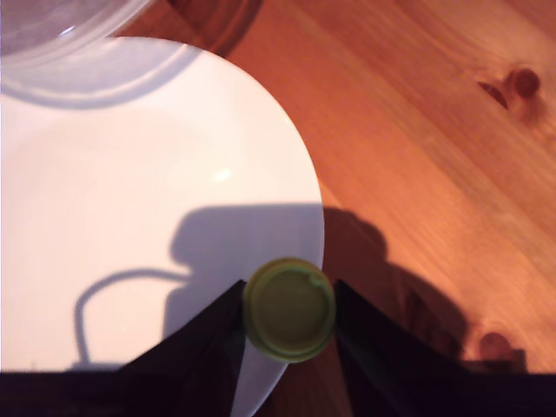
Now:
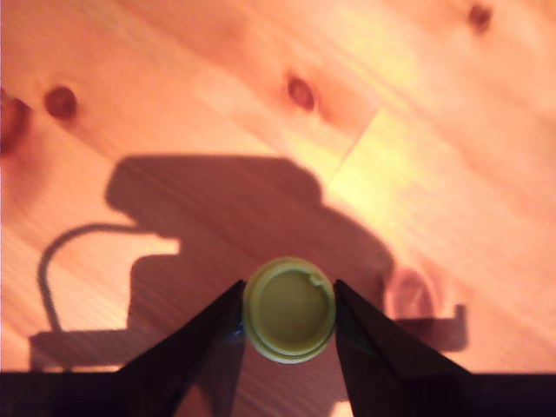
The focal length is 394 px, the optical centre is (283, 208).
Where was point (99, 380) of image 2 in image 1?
on the gripper
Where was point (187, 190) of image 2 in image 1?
out of view
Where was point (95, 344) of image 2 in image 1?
out of view
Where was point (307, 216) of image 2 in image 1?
out of view
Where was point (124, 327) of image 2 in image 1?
out of view
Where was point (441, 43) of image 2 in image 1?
out of view
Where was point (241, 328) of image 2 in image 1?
on the gripper
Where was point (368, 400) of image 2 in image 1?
on the gripper
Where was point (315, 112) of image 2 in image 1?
out of view
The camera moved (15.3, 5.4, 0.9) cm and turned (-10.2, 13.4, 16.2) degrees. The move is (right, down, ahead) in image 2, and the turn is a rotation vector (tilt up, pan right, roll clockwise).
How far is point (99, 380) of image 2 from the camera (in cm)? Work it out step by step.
Match in image 1: it moves with the camera, so can't triangulate
Depth ≈ 5.6 cm
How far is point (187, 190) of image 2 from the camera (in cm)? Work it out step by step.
Match in image 1: out of view, so can't triangulate
Depth ≈ 17.5 cm
